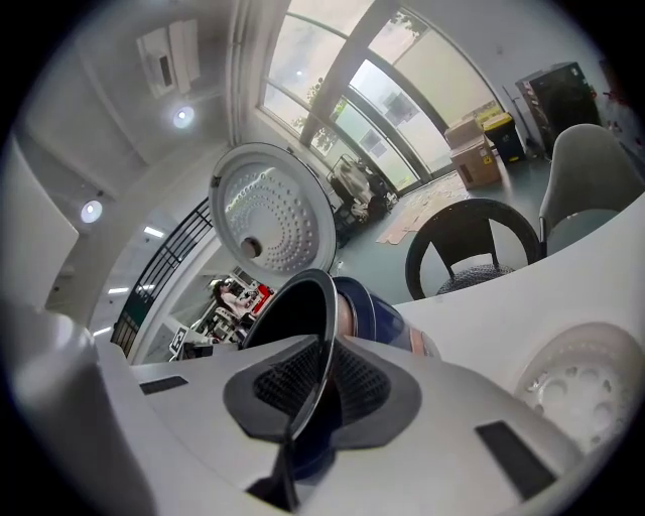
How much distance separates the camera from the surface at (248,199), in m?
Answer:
0.228 metres.
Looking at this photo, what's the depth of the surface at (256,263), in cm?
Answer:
30.6 centimetres.
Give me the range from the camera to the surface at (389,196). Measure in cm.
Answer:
325.5 centimetres.
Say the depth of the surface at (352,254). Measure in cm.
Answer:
335.8 centimetres.
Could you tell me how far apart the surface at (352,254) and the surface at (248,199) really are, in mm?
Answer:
3219 millimetres.
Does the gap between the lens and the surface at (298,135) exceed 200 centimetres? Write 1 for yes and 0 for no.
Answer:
1
